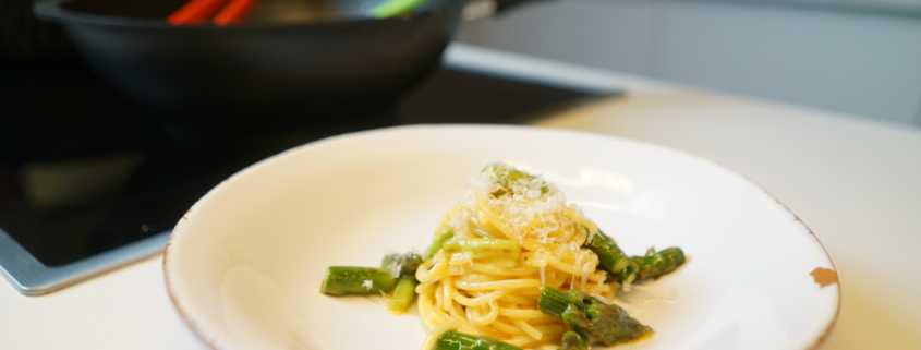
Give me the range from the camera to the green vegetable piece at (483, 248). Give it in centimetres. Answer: 34.2
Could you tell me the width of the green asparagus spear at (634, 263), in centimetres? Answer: 1.1
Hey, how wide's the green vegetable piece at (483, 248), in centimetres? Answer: 0.8
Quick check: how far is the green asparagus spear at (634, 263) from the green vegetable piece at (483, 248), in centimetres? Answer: 6.2
